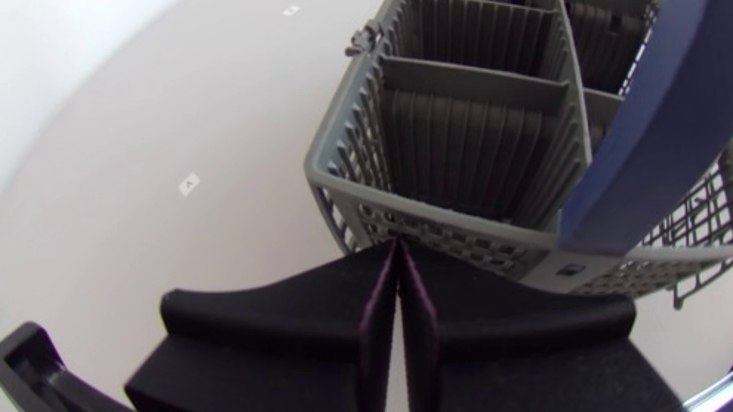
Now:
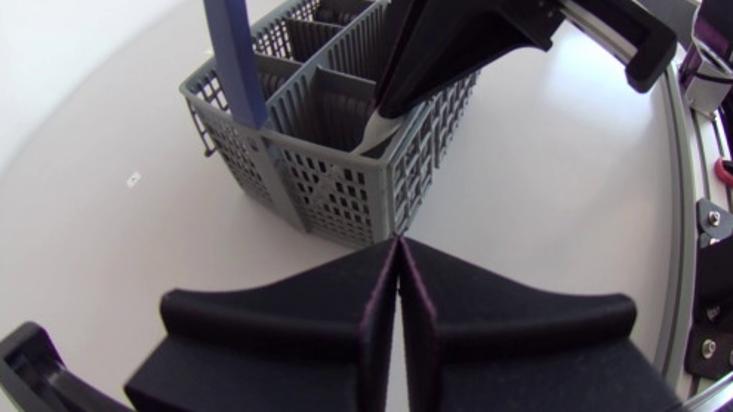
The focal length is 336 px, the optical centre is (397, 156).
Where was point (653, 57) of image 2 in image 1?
moved
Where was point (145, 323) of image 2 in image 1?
hidden
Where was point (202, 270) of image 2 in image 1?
hidden
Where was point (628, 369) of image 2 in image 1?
on the gripper
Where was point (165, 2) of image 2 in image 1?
out of view
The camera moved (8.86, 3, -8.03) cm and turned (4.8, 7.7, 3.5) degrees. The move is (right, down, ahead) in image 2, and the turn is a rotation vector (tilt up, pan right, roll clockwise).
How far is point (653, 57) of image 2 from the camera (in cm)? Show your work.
In image 1: it moved, so can't triangulate
Estimated depth ≈ 7.4 cm
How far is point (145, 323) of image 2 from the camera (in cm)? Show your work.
In image 1: hidden, so can't triangulate
Estimated depth ≈ 18.9 cm
